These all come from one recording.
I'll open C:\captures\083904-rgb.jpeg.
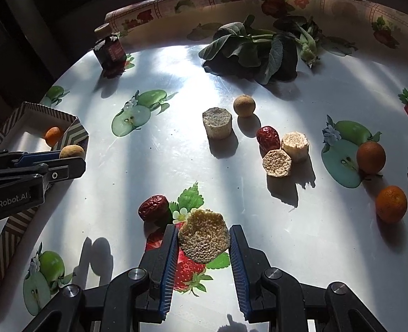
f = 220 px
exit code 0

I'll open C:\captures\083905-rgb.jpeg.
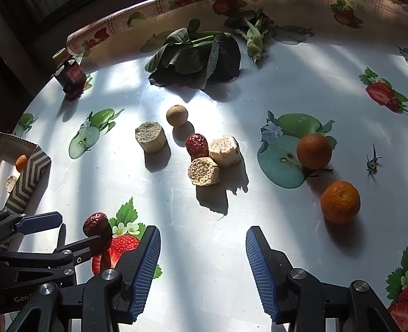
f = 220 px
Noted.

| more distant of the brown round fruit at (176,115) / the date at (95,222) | The brown round fruit |
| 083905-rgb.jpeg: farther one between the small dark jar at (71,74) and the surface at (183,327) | The small dark jar at (71,74) |
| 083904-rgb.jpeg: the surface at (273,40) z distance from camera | 26.7 cm |
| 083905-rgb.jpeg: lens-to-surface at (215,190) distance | 19.2 cm |
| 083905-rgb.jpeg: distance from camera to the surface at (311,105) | 22.1 cm |
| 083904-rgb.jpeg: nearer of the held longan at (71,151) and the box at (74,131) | The held longan |
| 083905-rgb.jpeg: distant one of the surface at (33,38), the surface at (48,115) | The surface at (33,38) |
